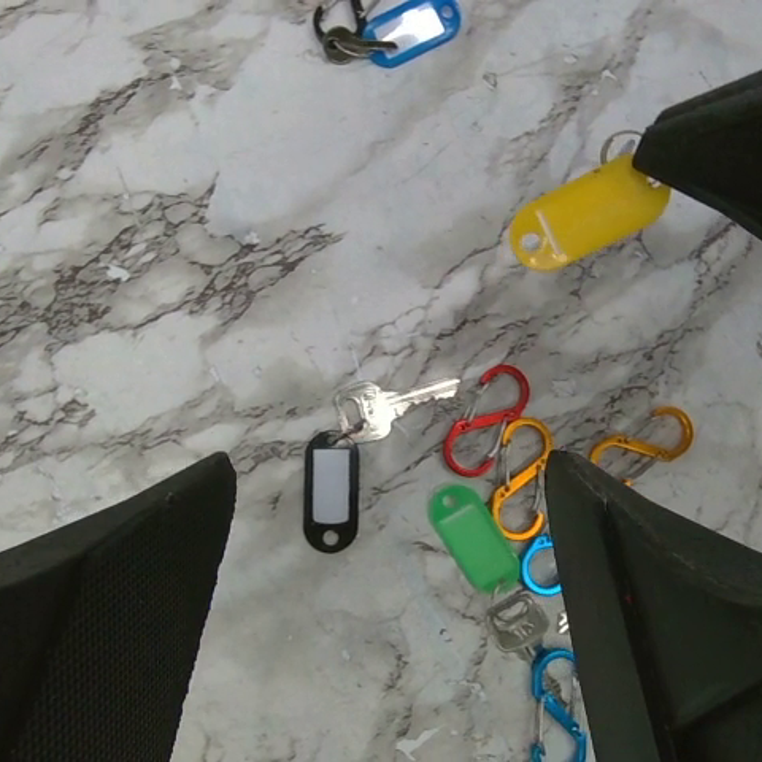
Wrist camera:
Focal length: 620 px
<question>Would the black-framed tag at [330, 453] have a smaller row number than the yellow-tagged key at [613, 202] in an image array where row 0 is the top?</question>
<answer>no</answer>
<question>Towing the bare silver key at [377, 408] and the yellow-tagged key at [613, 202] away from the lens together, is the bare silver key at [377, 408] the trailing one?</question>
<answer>no</answer>
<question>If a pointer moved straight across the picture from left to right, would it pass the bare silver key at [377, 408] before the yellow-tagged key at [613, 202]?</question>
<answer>yes</answer>
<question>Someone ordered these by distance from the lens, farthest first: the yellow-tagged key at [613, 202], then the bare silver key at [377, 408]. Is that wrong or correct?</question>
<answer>wrong</answer>
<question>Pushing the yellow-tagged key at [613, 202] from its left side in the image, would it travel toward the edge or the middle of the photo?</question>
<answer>the edge</answer>
